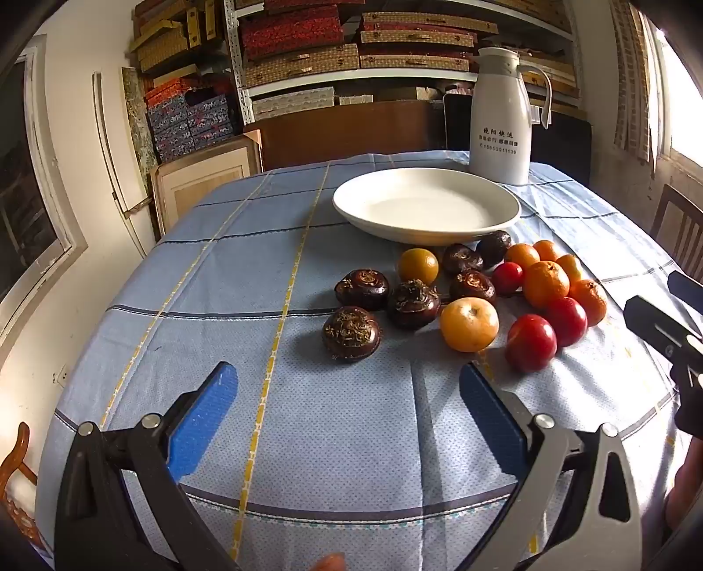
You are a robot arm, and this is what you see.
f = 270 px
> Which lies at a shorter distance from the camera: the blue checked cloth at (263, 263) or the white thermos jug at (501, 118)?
the blue checked cloth
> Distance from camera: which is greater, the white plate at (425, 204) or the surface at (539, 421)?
the white plate at (425, 204)
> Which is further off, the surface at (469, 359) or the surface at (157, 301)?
the surface at (157, 301)
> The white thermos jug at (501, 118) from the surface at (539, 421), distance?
54.2 cm
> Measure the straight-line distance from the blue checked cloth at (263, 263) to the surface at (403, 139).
111.7 cm
